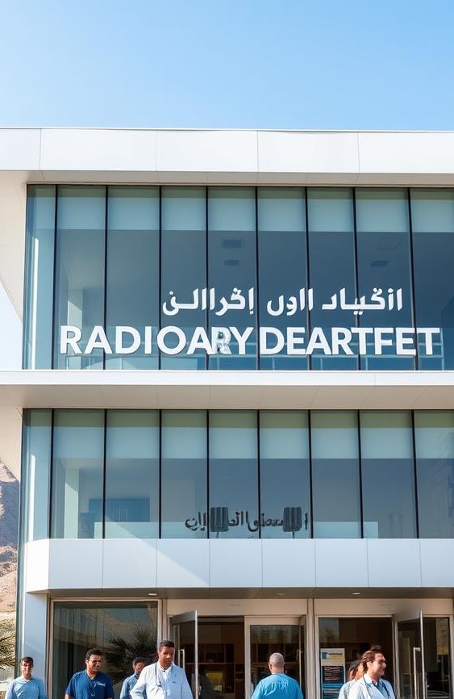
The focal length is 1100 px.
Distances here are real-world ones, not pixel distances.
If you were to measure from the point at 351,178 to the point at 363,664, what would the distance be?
1009 cm

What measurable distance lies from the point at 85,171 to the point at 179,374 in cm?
426

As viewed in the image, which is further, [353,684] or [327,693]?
[327,693]

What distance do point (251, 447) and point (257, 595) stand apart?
9.03 feet

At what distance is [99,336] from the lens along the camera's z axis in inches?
787

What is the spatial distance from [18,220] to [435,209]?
8154mm

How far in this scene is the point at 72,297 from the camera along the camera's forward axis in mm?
20226

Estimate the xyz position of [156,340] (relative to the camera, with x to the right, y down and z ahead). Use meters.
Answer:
(-1.29, -0.17, 20.04)

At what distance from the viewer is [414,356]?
2019cm

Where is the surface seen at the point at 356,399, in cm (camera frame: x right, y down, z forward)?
(236, 92, 2001)

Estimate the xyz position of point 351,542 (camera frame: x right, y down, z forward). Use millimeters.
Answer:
(2176, 3361, 19049)

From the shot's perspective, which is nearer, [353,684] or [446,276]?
[353,684]

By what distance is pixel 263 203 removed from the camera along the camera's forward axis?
20929 millimetres

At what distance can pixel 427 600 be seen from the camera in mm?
20732

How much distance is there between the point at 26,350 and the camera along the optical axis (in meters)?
19.8

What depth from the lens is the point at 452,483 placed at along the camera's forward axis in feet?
66.0

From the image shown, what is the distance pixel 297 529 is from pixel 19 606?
5149 millimetres

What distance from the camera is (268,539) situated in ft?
62.7

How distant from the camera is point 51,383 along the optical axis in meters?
19.0

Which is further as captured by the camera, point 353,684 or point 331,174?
point 331,174

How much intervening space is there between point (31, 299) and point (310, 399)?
540 centimetres
